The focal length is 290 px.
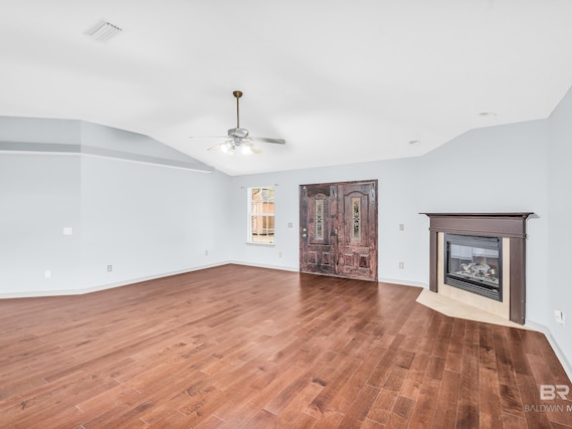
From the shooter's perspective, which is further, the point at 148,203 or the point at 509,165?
the point at 148,203

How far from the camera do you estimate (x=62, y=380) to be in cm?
241

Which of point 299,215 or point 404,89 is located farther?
point 299,215

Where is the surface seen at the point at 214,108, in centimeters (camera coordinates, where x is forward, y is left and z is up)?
(428, 106, 158)

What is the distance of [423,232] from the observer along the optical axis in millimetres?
5212

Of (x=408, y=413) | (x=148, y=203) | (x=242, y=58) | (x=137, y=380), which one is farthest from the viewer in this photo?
(x=148, y=203)

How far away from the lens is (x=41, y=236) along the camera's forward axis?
481 cm

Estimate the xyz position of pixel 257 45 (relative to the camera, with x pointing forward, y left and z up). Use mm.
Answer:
(2744, 267, 1601)

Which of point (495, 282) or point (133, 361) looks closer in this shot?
point (133, 361)

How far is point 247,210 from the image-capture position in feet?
25.4

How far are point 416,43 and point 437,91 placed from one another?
100cm

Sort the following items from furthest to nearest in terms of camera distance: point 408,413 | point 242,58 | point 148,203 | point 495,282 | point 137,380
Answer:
point 148,203, point 495,282, point 242,58, point 137,380, point 408,413

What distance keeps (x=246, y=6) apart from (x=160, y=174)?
4.77 metres

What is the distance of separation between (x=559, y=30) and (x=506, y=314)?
3.29 m

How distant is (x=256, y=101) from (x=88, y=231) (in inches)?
147

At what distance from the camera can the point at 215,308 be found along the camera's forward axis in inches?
167

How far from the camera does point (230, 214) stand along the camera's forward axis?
8036 mm

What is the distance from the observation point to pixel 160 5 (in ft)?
7.37

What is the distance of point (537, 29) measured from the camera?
2.03 meters

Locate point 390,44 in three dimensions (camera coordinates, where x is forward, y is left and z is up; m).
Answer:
(2.41, -0.87, 1.41)

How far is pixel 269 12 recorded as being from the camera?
2219 mm

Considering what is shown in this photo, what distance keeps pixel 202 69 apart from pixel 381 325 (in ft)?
12.1

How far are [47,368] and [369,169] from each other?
5602 mm
